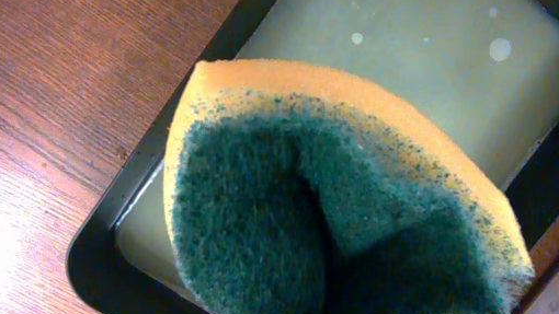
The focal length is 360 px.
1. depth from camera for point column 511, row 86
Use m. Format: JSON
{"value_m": 0.202}
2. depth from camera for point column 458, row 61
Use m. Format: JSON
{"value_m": 0.199}
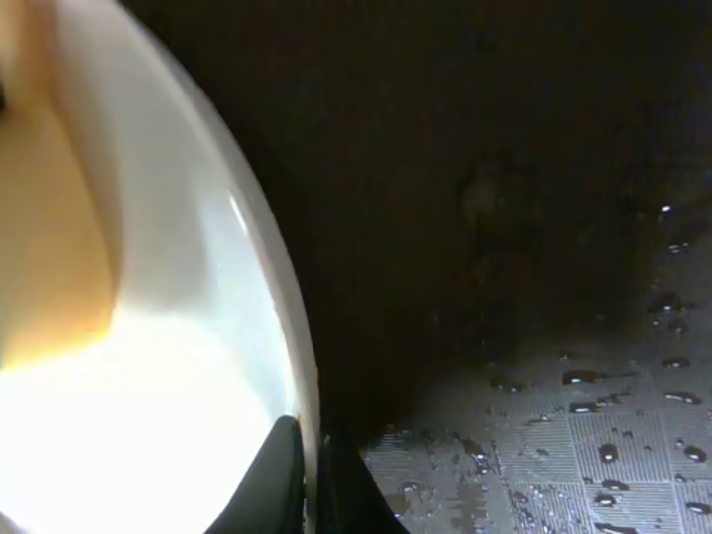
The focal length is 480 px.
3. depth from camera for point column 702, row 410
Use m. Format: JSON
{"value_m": 0.075}
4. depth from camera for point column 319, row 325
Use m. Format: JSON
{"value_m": 0.091}
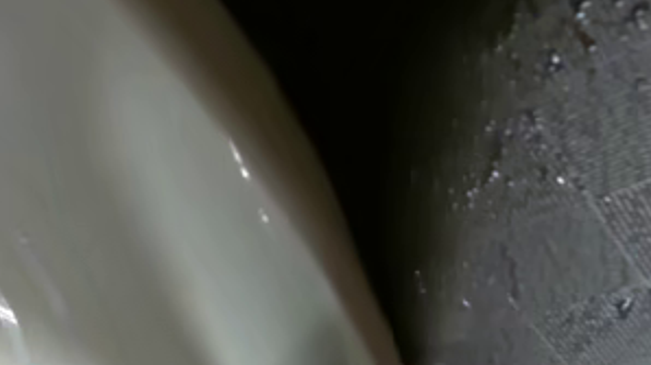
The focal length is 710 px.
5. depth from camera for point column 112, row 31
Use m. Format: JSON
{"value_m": 0.061}
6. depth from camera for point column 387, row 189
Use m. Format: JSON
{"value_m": 0.066}
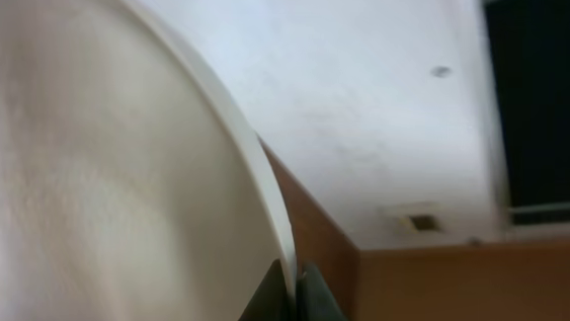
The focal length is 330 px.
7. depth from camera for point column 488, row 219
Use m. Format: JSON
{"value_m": 0.736}
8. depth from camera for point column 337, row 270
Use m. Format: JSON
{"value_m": 0.828}
